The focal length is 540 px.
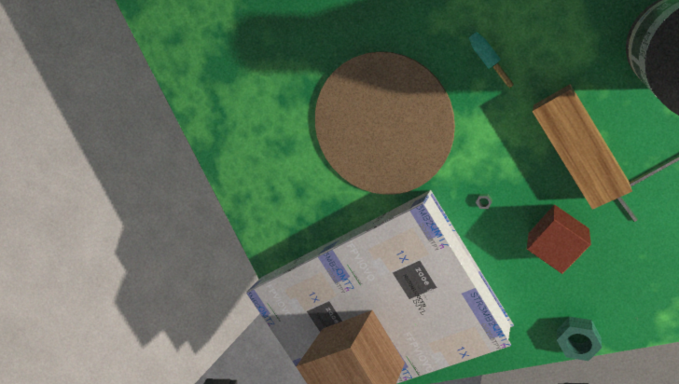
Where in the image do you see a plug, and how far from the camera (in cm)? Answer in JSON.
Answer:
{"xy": [489, 56], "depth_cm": 34.0}

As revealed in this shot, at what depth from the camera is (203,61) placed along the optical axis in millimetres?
427

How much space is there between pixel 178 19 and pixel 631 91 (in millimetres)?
326

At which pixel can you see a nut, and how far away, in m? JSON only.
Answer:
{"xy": [482, 205], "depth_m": 0.381}

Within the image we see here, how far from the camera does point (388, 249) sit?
39.3cm

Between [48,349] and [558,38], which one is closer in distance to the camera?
[558,38]

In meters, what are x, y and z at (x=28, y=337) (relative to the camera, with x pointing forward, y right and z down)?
(0.553, -0.314, 0.147)

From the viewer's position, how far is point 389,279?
0.401 metres

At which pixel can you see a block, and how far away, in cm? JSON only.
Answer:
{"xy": [581, 147], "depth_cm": 32.7}

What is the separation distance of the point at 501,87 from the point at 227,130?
0.216m

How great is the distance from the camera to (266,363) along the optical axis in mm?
1373

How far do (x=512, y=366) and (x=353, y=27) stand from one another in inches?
11.13

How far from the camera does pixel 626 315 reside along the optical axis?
373mm

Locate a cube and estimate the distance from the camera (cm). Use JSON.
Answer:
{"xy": [559, 239], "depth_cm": 34.4}

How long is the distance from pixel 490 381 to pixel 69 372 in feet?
2.083

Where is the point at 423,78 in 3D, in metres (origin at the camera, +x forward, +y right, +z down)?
(0.365, 0.057, -0.077)

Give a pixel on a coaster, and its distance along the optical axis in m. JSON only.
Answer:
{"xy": [384, 122], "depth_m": 0.386}

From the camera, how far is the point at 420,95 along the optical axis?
370 mm

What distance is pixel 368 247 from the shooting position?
39.8cm

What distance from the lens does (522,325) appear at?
403mm

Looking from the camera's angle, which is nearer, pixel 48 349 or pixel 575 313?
pixel 575 313

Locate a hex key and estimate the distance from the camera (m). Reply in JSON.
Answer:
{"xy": [661, 168], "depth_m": 0.332}
